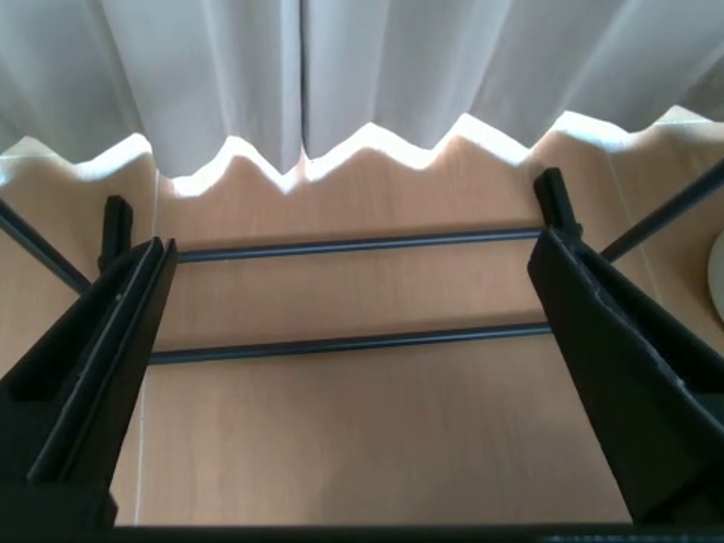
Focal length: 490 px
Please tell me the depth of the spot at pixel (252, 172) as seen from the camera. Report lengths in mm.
882 mm

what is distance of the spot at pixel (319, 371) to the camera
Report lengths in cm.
74.9 cm

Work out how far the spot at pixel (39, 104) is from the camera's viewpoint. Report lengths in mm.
677 mm

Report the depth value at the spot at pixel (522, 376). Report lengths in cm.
77.8 cm

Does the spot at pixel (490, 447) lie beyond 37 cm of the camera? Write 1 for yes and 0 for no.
1

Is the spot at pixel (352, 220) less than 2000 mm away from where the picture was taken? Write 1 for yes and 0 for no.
1

